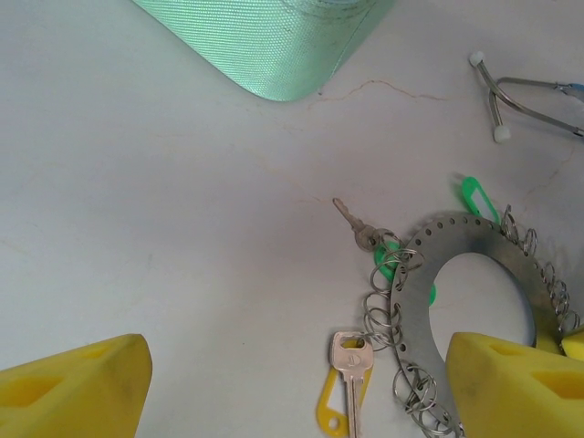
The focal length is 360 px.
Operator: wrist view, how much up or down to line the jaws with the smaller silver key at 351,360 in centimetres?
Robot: 7.9 centimeters down
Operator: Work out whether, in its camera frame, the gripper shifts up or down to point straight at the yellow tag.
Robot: down
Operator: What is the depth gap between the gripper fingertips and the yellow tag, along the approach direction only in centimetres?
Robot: 4.9 centimeters
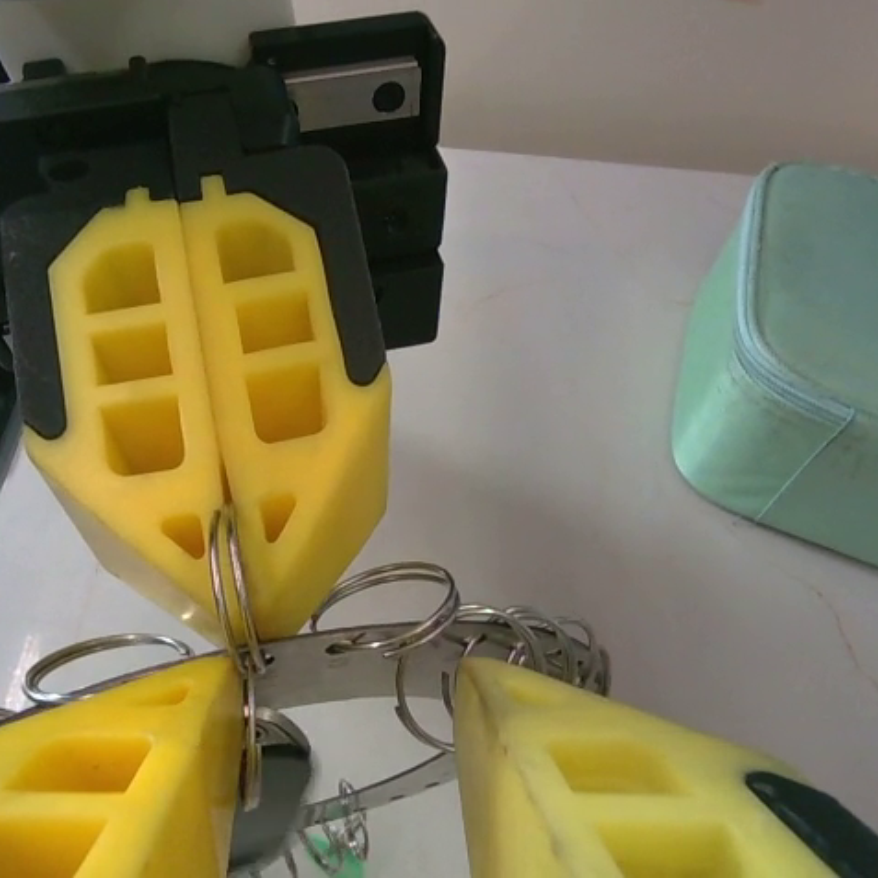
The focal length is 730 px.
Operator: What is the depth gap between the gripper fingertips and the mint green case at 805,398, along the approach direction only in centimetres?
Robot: 22.6 centimeters
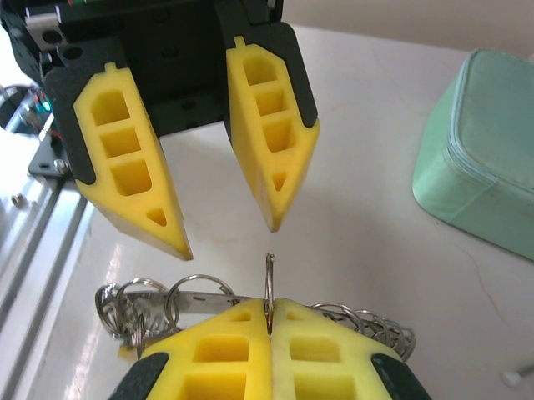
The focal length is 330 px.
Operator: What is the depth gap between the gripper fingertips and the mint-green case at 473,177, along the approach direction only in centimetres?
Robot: 22.7 centimeters
